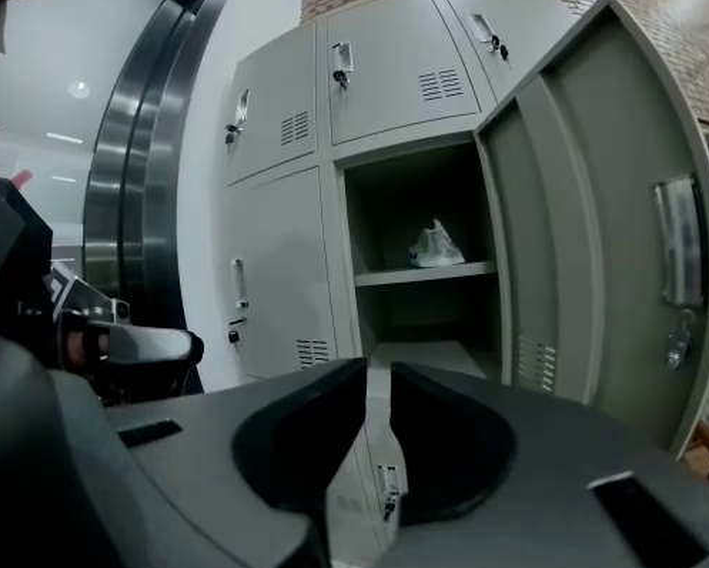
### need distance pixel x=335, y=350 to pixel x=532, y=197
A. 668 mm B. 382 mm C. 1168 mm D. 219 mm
B

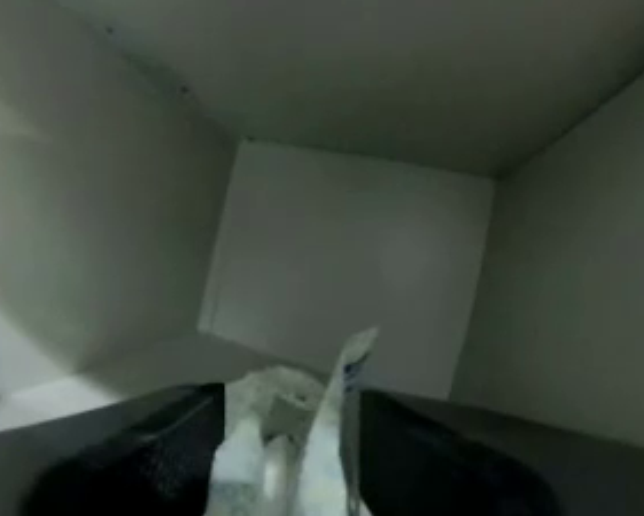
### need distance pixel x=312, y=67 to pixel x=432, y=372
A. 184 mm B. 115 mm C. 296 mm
C

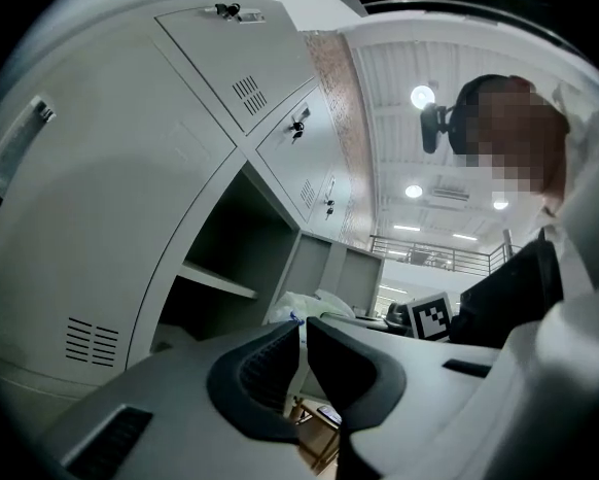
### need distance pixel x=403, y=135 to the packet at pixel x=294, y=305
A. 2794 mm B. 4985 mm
B

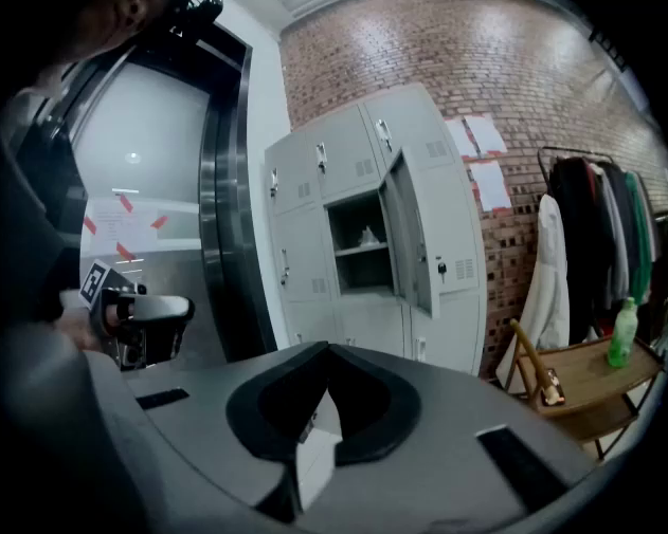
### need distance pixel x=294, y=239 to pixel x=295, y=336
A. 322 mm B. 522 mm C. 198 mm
B

